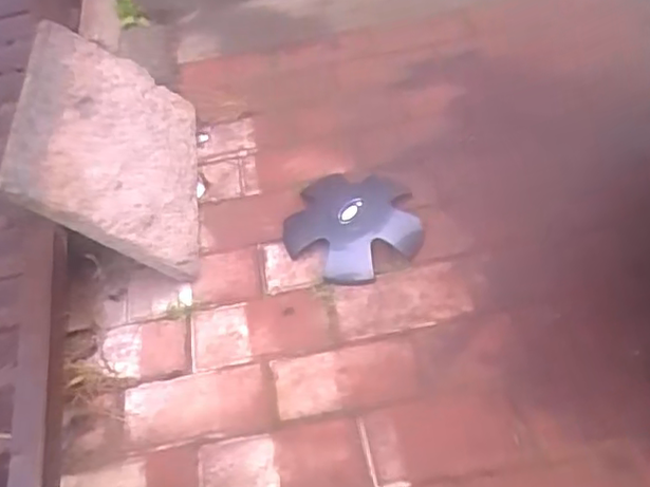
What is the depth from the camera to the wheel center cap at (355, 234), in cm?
103.4
